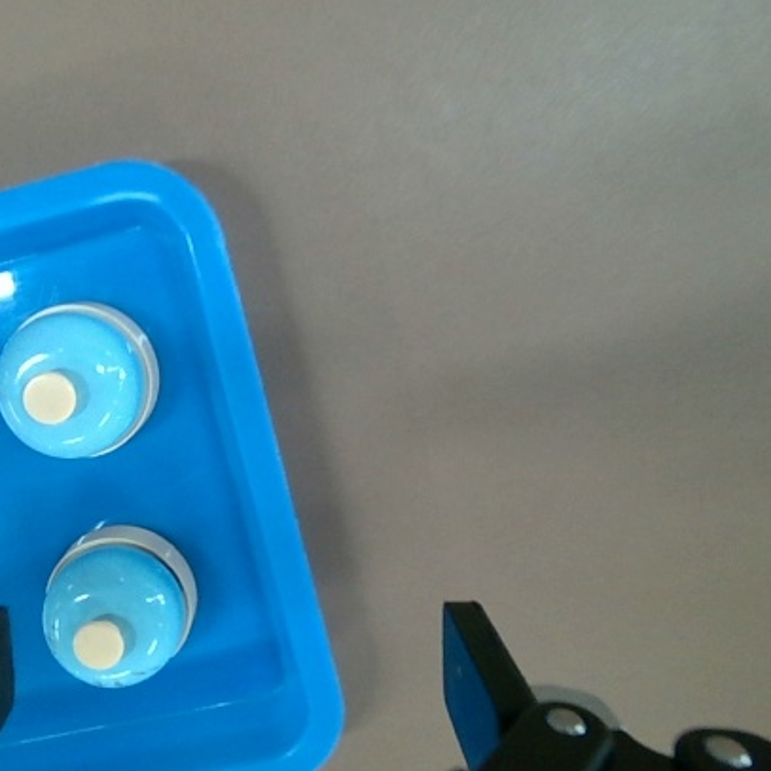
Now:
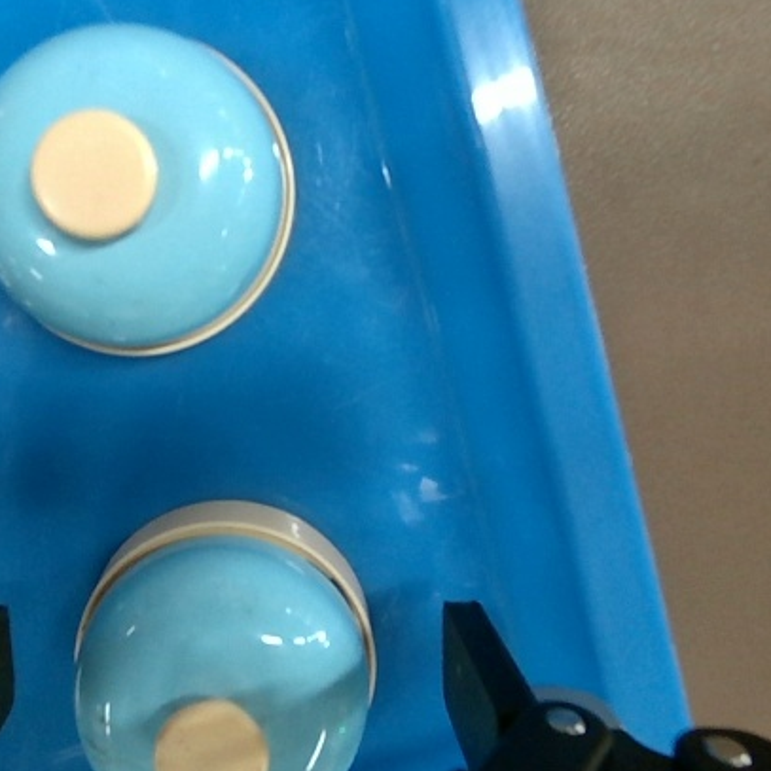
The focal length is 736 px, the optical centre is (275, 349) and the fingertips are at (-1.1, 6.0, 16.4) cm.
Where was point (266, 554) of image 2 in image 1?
[132, 554]
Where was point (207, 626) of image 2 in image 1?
[101, 586]
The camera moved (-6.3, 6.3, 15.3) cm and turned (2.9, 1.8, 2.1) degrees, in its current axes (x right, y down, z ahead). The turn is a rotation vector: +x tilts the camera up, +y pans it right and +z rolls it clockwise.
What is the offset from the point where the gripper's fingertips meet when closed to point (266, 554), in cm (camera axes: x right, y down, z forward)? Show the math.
Match in image 1: (132, 554)
Lens distortion: small
Corrected for the turn = (132, 554) rotated by (-2.9, -1.8, -2.1) degrees = (114, 602)
Shift in x = 114 - 266 = -152 px
Pixels from centre = 114 - 275 = -161 px
Depth = (focal length · move right - pixels from centre · move ahead) / shift = (736 · (-6.3) - (-161) · 15.3) / (-152) = (-4636.8 - (-2463.3)) / (-152) = -2173.5 / (-152) = 14.3 cm
Right of the camera = (x - centre x) · depth / focal length = (266 - 275) · 14.3 / 736 = -0.2 cm
Down from the camera = (y - centre y) · depth / focal length = (554 - 349) · 14.3 / 736 = 4.0 cm
Offset = (right, down, depth) - fingertips = (-0.2, 4.0, 14.3) - (-1.1, 6.0, 16.4) = (0.9, -2.0, -2.1) cm
Would the fingertips close on that exact spot? no
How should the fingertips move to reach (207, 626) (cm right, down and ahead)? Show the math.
Match in image 1: (101, 586)
Lens distortion: small
Corrected for the turn = (101, 586) rotated by (-2.9, -1.8, -2.1) degrees = (83, 637)
Shift in x = 83 - 207 = -124 px
Pixels from centre = 83 - 275 = -192 px
Depth = (focal length · move right - pixels from centre · move ahead) / shift = (736 · (-6.3) - (-192) · 15.3) / (-124) = (-4636.8 - (-2937.6)) / (-124) = -1699.2 / (-124) = 13.7 cm
Right of the camera = (x - centre x) · depth / focal length = (207 - 275) · 13.7 / 736 = -1.3 cm
Down from the camera = (y - centre y) · depth / focal length = (626 - 349) · 13.7 / 736 = 5.2 cm
Offset = (right, down, depth) - fingertips = (-1.3, 5.2, 13.7) - (-1.1, 6.0, 16.4) = (-0.2, -0.8, -2.7) cm
Would the fingertips close on that exact spot? maybe
